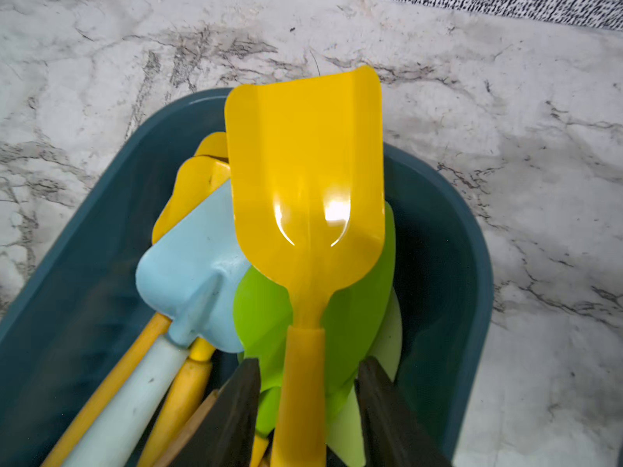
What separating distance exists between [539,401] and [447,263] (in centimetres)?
10.0

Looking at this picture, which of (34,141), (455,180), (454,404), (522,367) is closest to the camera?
(454,404)

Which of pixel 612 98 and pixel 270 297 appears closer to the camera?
pixel 270 297

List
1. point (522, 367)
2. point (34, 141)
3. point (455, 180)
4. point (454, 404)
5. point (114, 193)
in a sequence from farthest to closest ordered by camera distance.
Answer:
point (34, 141) > point (455, 180) > point (522, 367) > point (114, 193) > point (454, 404)

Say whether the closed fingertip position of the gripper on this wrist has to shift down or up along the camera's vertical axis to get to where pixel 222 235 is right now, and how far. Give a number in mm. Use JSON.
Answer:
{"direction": "up", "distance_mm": 47}

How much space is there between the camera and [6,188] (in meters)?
0.19

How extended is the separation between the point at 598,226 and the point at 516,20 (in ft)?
0.52

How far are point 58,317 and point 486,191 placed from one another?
0.786 ft

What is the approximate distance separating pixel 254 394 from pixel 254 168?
0.266 feet

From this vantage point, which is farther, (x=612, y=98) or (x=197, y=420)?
(x=612, y=98)

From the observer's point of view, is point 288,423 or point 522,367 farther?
point 522,367

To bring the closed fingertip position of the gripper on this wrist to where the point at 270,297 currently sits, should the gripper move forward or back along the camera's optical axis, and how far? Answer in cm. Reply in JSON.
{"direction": "forward", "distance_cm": 2.8}

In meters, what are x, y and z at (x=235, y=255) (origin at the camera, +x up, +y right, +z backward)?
(-0.010, -0.040, -0.137)

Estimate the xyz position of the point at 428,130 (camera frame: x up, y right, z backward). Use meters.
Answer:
(0.069, 0.083, -0.187)

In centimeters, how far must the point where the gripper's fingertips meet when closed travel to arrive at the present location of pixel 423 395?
4.9

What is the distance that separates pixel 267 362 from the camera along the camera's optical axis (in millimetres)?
119

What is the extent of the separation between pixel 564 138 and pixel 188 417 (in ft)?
0.93

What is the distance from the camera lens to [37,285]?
0.332 ft

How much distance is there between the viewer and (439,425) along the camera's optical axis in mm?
92

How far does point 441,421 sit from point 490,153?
0.16 metres

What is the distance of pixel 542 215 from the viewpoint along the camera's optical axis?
16.8 centimetres

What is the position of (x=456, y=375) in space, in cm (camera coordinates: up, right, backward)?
(-4.6, 5.0, -9.3)

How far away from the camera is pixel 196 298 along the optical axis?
13.4cm

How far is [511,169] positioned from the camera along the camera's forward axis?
17.7 centimetres

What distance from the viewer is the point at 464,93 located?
0.19 metres

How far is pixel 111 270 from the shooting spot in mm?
127

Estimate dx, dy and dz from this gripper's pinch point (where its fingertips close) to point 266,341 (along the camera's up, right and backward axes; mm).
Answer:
(1, -20, -26)
